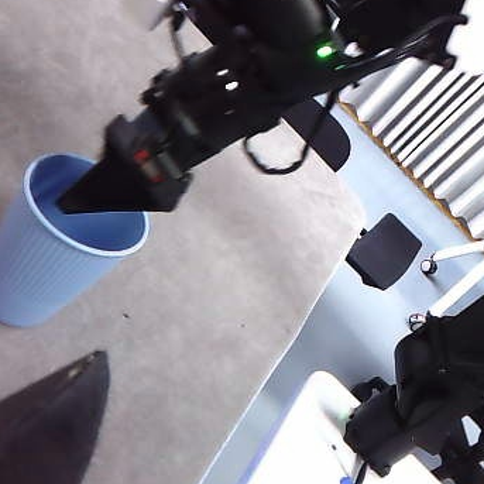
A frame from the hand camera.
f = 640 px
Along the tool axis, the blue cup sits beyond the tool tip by 247 mm.
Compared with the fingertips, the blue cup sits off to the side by 168 mm to the left.
